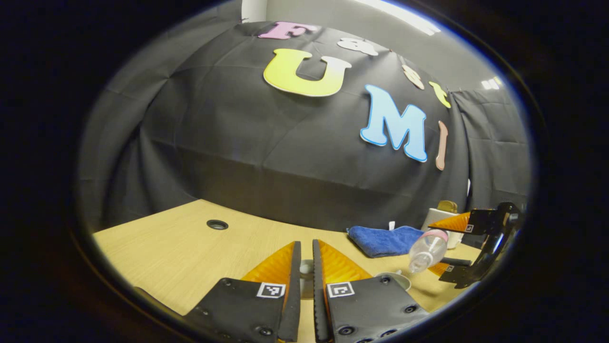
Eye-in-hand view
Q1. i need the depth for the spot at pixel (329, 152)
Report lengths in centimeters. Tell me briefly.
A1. Roughly 51.2 cm from the viewpoint.

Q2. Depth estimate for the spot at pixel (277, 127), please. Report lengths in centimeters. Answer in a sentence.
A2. The spot at pixel (277, 127) sits about 48.8 cm away.

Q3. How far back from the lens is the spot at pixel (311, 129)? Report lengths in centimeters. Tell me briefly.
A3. Approximately 50.5 cm.

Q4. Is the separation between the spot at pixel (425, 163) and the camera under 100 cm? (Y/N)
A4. Y.

